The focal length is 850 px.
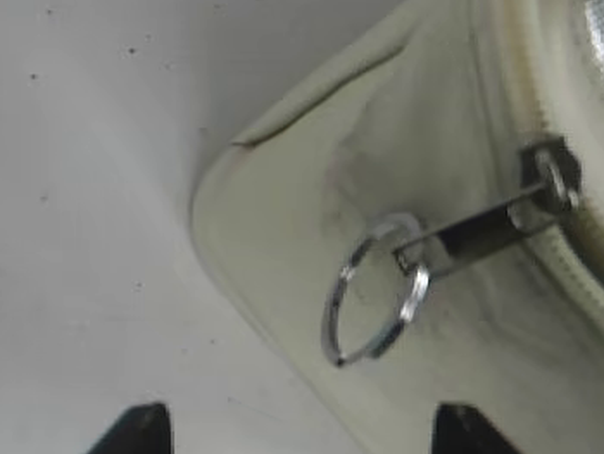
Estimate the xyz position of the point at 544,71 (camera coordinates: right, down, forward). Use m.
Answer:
(0.039, -0.025, 0.138)

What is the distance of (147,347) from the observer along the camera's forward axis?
0.785 feet

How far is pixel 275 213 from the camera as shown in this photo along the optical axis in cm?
21.7

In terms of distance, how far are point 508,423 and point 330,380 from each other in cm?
6.7

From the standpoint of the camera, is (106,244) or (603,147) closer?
(603,147)

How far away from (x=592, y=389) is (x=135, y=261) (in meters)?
0.136

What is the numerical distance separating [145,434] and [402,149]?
0.078 m

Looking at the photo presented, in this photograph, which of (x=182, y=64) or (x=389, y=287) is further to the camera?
(x=182, y=64)

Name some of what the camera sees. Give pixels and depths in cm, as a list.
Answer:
- zipper (542, 145): 13.6 cm

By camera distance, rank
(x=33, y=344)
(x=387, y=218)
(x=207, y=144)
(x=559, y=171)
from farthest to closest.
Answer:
(x=207, y=144), (x=33, y=344), (x=387, y=218), (x=559, y=171)

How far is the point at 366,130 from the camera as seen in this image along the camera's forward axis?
171 mm

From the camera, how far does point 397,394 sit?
0.704ft

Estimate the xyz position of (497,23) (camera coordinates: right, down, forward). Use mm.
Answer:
(32, -33, 140)

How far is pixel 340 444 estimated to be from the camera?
0.257 meters

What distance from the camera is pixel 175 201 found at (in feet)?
0.830

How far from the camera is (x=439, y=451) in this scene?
11.2 cm

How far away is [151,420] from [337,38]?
0.204 meters

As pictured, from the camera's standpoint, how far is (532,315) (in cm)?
15.0
